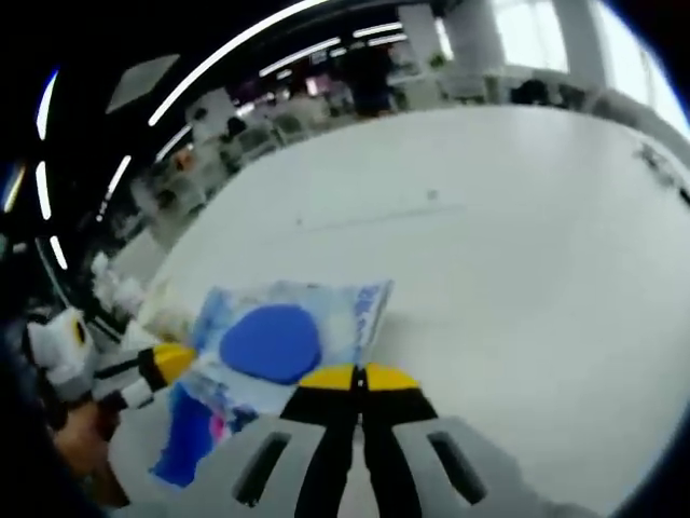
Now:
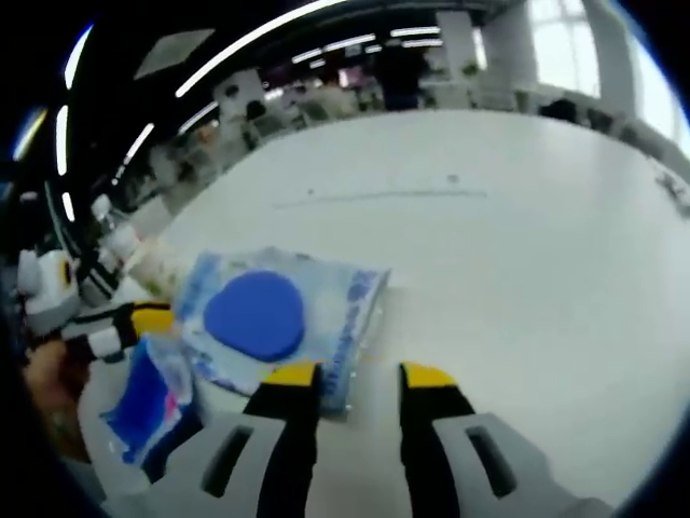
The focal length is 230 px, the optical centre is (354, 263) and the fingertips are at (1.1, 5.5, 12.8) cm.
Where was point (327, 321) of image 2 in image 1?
[339, 339]
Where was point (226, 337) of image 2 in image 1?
[245, 366]
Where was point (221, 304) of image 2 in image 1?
[237, 338]
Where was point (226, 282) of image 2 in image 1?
[239, 317]
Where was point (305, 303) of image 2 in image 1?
[319, 328]
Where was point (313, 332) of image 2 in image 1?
[328, 352]
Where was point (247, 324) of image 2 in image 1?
[266, 353]
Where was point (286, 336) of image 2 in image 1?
[303, 358]
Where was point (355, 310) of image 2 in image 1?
[362, 323]
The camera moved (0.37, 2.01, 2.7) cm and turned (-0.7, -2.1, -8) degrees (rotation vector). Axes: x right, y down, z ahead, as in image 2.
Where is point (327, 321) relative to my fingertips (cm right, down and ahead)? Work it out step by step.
Match in image 1: (339, 339)
Lens distortion: too large to triangulate
Depth by eye ≈ 14.6 cm
Right of the camera = (x − centre x) × depth ÷ focal length = (327 − 354) × 14.6 ÷ 230 = -1.7 cm
Down from the camera = (y − centre y) × depth ÷ focal length = (321 − 263) × 14.6 ÷ 230 = 3.7 cm
Offset = (right, down, depth) − fingertips = (-1.7, 3.7, 14.6) − (1.1, 5.5, 12.8) = (-2.8, -1.8, 1.8) cm
Is that point where the fingertips would close? no
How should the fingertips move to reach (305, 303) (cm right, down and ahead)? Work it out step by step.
Match in image 1: (319, 328)
Lens distortion: too large to triangulate
Depth by eye ≈ 16.1 cm
Right of the camera = (x − centre x) × depth ÷ focal length = (305 − 354) × 16.1 ÷ 230 = -3.4 cm
Down from the camera = (y − centre y) × depth ÷ focal length = (303 − 263) × 16.1 ÷ 230 = 2.8 cm
Offset = (right, down, depth) − fingertips = (-3.4, 2.8, 16.1) − (1.1, 5.5, 12.8) = (-4.5, -2.7, 3.3) cm
Is that point where the fingertips would close? no
